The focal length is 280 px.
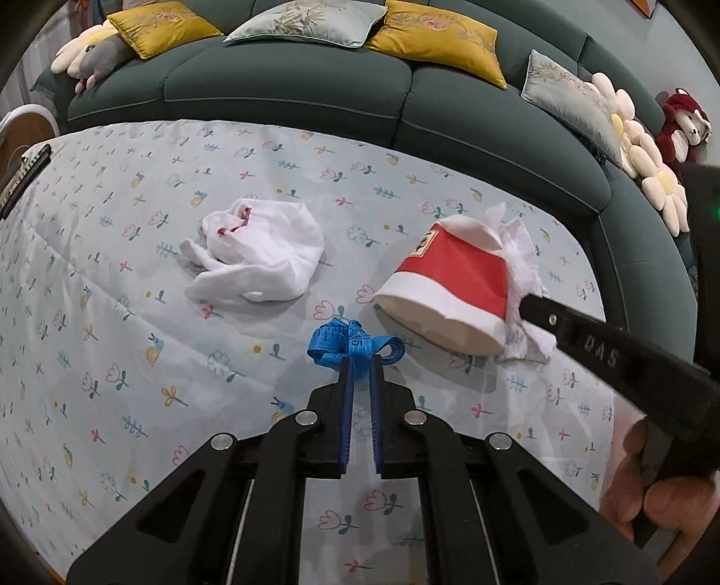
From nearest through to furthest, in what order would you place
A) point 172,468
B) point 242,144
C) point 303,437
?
point 303,437
point 172,468
point 242,144

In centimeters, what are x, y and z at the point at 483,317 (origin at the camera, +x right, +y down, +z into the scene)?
(7.6, 1.5, 15.8)

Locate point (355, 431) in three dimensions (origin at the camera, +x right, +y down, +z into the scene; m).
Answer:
(-0.003, 0.083, 0.150)

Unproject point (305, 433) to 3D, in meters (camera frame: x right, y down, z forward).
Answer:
(-0.016, 0.041, 0.072)

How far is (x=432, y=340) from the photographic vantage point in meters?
0.180

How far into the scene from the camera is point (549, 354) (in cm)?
18.2

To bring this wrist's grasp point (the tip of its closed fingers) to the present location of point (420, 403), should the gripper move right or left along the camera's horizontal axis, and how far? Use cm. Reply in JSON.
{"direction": "right", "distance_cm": 3.8}

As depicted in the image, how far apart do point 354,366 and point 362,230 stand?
0.128 meters

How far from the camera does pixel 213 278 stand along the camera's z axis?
0.507ft

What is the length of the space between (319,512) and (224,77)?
33.17 inches

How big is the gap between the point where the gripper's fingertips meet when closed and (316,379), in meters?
0.044

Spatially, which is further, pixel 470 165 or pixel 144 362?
pixel 470 165

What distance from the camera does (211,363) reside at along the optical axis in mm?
152

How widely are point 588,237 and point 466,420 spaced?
2.889 ft

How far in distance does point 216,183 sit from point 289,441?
23.4 centimetres

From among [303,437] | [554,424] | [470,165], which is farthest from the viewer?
[470,165]

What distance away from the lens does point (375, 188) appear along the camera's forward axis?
0.241m

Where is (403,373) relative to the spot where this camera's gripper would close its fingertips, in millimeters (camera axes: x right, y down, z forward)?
(28, 17, 41)

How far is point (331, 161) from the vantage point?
0.820ft

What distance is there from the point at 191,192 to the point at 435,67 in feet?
2.519

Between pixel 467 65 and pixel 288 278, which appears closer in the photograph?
pixel 288 278

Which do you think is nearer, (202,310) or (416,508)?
(416,508)

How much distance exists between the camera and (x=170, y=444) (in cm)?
12.2

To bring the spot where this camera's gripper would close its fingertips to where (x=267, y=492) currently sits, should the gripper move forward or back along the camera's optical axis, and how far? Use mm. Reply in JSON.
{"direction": "back", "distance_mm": 83}

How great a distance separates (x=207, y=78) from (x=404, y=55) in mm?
551

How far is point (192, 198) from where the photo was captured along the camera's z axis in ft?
0.672

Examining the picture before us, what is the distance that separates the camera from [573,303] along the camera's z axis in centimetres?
22.8
